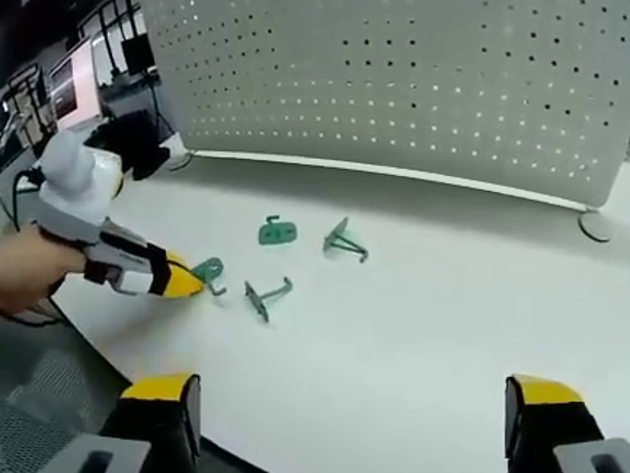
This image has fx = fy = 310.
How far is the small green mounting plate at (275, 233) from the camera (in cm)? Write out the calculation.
True size ≈ 4.3 cm
Opposite edges: (259, 230), (296, 230)
Apparent size = 296 - 259 = 37 px
Depth = focal length · true size / apparent size = 310 · 4.3 / 37 = 36.0 cm
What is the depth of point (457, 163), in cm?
36.1
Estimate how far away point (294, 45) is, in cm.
32.7
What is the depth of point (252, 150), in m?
0.48
